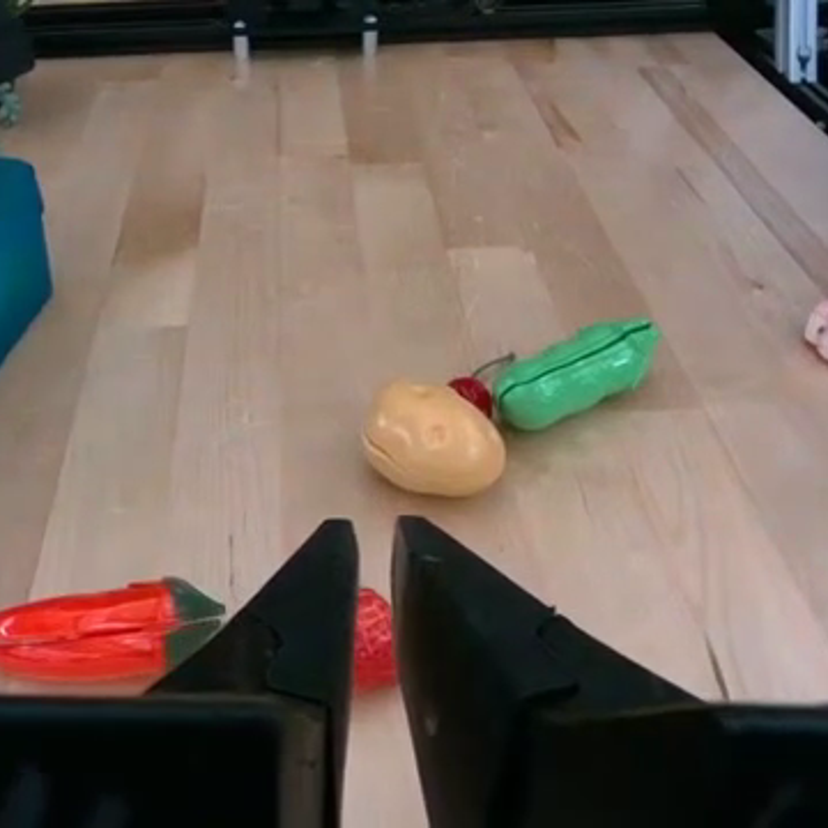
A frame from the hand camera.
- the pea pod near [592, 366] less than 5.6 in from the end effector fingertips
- Nope
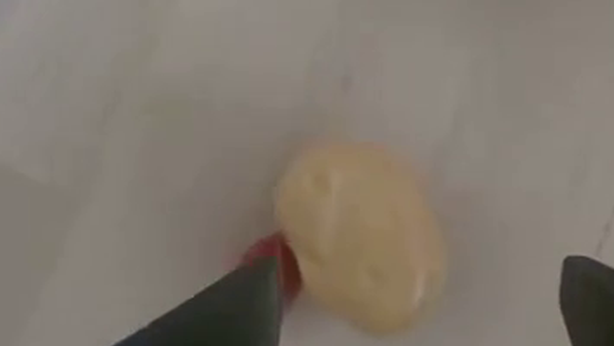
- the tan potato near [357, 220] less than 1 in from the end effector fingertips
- Nope
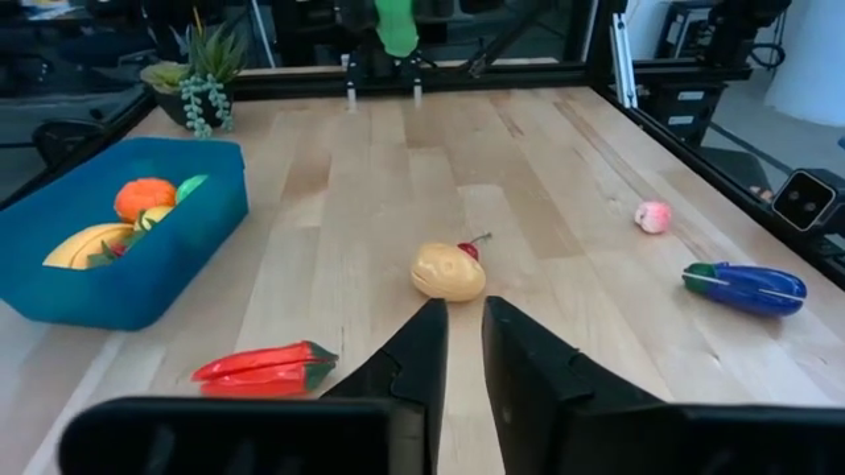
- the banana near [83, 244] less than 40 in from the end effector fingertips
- Yep
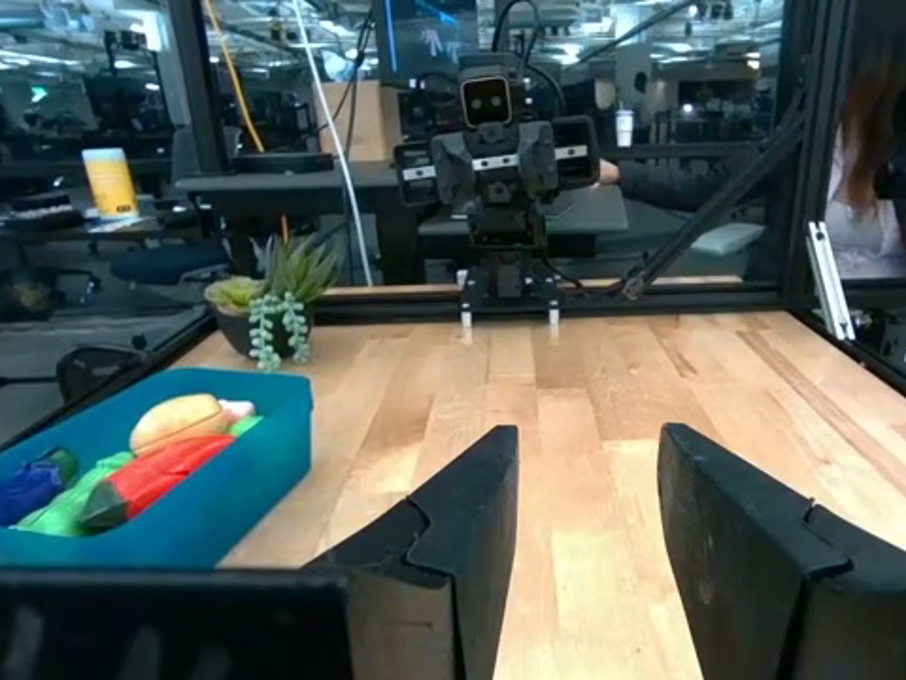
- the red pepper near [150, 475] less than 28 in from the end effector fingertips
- Yep
